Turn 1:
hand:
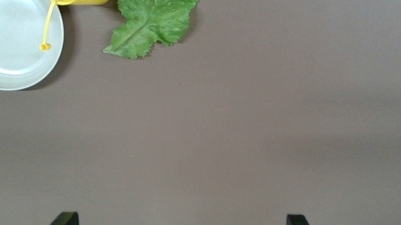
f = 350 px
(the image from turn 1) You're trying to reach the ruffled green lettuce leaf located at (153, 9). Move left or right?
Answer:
The answer is left.
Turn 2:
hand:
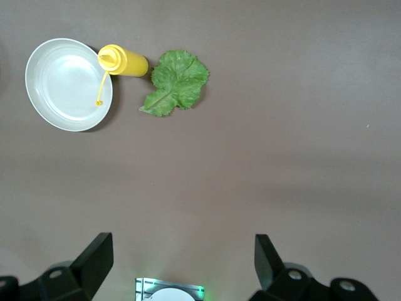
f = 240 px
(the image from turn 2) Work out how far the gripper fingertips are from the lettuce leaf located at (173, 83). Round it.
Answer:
16 inches in a straight line.
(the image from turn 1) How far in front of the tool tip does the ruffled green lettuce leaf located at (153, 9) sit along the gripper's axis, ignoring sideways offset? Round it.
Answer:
15 inches ahead.
